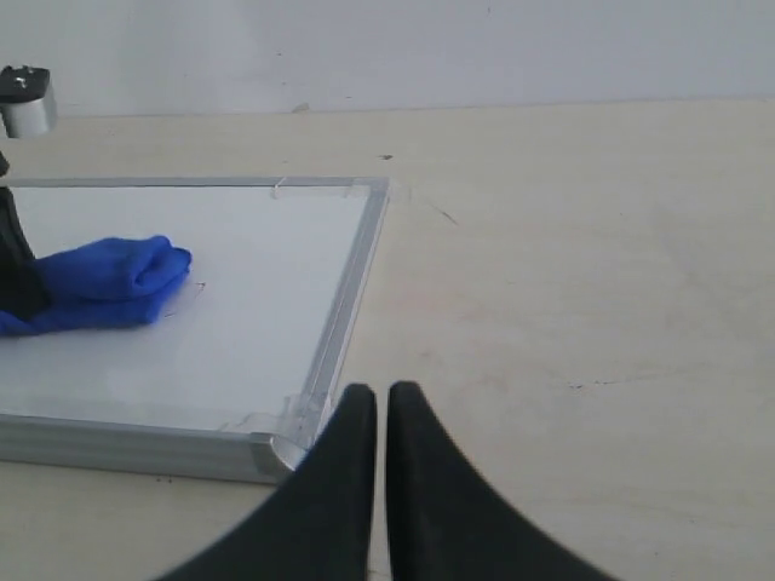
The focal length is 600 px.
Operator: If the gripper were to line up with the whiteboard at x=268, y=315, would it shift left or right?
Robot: Compared with the jaws, the whiteboard at x=268, y=315 is off to the left.
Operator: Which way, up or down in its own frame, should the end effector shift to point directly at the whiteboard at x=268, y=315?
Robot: In the end effector's frame, pointing straight at the whiteboard at x=268, y=315 requires the gripper to move down.
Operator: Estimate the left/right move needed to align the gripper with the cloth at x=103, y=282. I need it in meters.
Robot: The lateral move that lines the hand up with the cloth at x=103, y=282 is 0.171 m left.
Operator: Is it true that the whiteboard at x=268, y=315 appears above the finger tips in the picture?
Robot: Yes.
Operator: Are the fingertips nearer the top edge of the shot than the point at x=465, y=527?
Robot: Yes.
